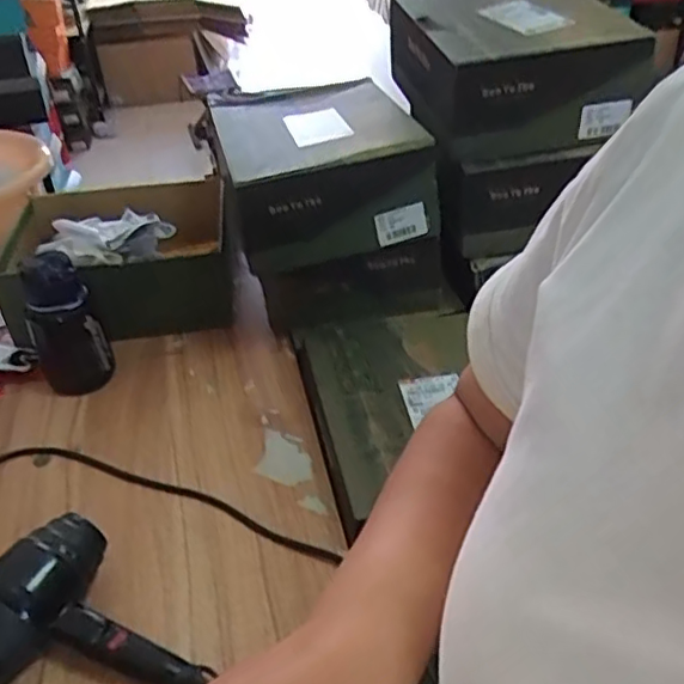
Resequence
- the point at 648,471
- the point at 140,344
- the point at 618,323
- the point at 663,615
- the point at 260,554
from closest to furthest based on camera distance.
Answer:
the point at 663,615
the point at 648,471
the point at 618,323
the point at 260,554
the point at 140,344

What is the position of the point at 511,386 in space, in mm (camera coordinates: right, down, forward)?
(79, 21, 338)

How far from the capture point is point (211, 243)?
1.237m

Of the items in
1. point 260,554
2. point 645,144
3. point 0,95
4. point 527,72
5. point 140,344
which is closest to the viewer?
point 645,144

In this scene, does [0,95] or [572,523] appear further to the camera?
[0,95]

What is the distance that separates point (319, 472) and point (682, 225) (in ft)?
2.143

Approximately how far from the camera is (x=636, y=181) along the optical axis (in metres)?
0.257

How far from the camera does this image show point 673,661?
17.7 centimetres

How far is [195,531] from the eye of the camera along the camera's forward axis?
0.789 metres

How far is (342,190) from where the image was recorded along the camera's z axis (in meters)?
0.890

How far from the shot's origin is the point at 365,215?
0.912 meters

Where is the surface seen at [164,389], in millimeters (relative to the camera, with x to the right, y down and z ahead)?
(-239, 63, 973)

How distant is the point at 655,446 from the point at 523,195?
77.8 centimetres

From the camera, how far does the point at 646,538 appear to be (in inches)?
7.78

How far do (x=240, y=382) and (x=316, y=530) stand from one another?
274mm

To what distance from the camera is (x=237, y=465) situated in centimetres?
86.7

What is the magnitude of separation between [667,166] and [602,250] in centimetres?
3.5

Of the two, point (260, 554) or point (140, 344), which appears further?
point (140, 344)

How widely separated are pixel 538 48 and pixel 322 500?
0.604 m

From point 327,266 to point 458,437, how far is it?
1.880 feet

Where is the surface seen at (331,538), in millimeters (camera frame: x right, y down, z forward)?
(-11, 211, 778)

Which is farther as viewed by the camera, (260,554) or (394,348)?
(394,348)

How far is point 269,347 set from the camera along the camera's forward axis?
1.043m
